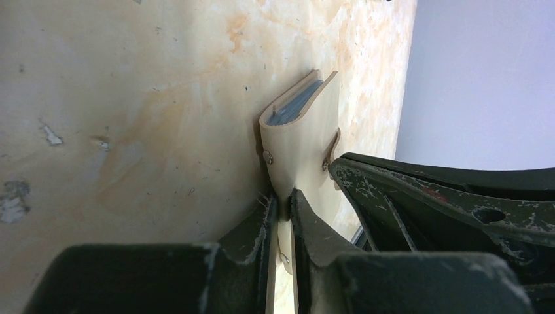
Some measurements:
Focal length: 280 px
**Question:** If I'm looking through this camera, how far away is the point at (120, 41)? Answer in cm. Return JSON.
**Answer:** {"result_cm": 7.1}

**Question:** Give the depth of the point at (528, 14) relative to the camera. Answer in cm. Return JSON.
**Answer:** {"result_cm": 47.5}

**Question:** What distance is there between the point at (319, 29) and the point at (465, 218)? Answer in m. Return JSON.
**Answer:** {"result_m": 0.129}

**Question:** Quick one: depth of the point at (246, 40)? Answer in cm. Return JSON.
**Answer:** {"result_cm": 11.4}

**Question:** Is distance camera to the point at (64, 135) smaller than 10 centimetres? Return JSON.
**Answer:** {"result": true}

